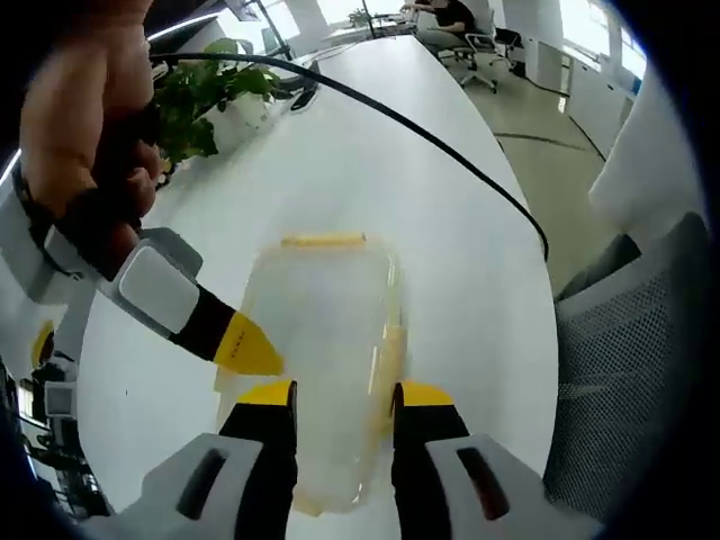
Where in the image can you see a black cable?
(442,144)

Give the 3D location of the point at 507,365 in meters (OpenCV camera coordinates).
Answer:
(0.126, 0.076, 0.155)

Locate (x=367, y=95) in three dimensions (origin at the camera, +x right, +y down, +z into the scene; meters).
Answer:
(0.029, -0.394, 0.424)

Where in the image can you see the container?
(326, 371)

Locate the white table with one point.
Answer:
(450,225)

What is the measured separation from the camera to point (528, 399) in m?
0.135

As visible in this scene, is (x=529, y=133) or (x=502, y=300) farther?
(x=529, y=133)

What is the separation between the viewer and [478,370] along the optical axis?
161 millimetres

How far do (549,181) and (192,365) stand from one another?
1.766m

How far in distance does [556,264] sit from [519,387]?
1.096 metres

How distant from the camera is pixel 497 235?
208 mm

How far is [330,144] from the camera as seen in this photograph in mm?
350

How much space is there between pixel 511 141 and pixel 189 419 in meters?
2.025

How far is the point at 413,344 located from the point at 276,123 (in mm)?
552

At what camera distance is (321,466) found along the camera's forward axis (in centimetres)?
15.2

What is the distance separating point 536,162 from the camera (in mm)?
1114

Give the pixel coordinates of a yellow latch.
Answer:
(323, 240)

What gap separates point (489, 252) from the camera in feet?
0.666

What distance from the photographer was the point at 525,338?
0.160 metres

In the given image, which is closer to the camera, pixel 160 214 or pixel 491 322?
pixel 491 322

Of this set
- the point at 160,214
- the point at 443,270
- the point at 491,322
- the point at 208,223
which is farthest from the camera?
the point at 160,214
